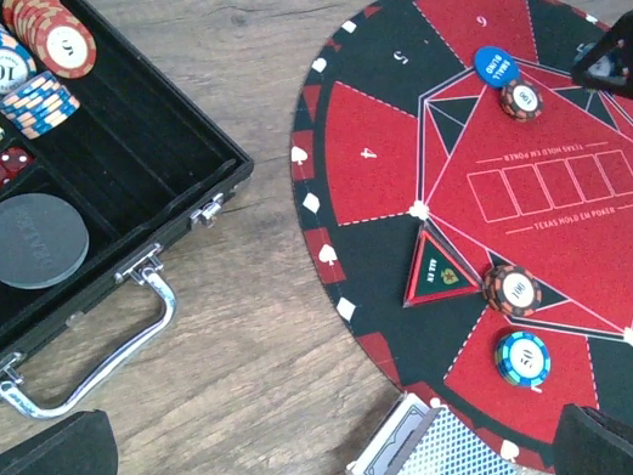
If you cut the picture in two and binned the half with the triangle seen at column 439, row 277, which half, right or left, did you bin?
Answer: Right
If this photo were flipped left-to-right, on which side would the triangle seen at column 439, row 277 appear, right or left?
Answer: Left
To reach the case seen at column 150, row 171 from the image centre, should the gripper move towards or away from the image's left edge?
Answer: Towards
